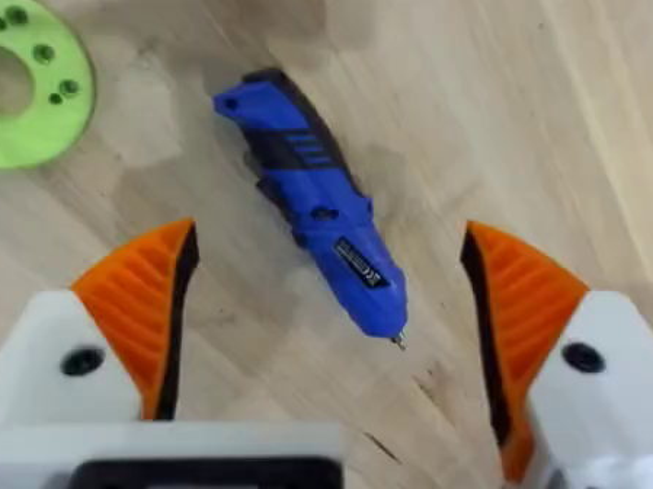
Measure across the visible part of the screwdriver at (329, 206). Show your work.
True size: about 4.8 cm
Endpoints: (291, 230), (358, 190)
Size in the image = sqrt((358 - 291)^2 + (230 - 190)^2) = 78 px
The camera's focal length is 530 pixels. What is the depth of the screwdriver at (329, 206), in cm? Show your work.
Depth = focal length * true size / size in the image = 530 * 4.8 / 78 = 32.6 cm
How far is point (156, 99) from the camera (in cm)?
30.3
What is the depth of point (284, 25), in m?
0.311
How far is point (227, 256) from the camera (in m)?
0.354
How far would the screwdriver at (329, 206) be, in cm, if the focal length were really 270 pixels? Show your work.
Depth = focal length * true size / size in the image = 270 * 4.8 / 78 = 16.6 cm
